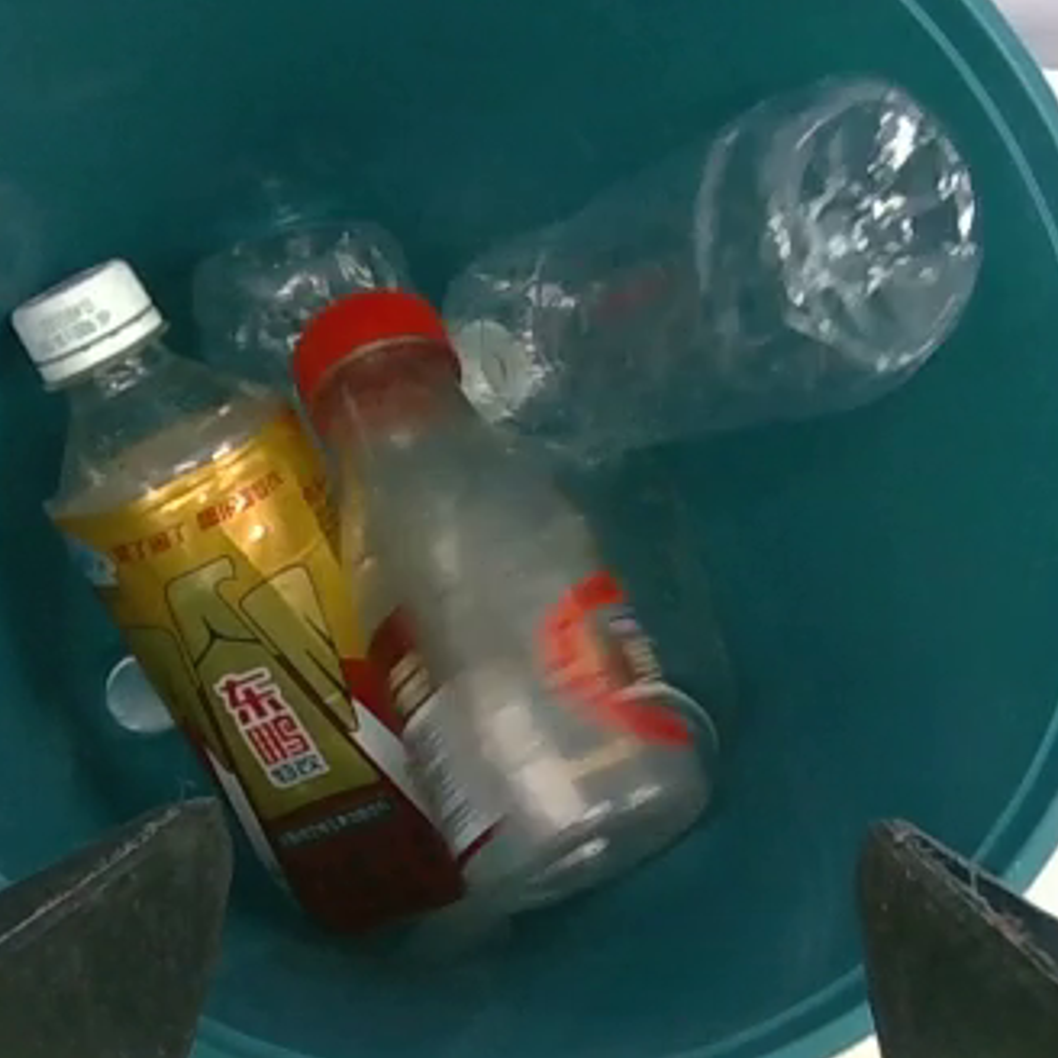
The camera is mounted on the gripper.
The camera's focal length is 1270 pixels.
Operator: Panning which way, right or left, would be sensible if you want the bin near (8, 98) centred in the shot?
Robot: left
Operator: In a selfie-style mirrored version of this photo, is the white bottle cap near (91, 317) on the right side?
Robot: yes
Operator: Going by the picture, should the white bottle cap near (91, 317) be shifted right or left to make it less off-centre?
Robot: right
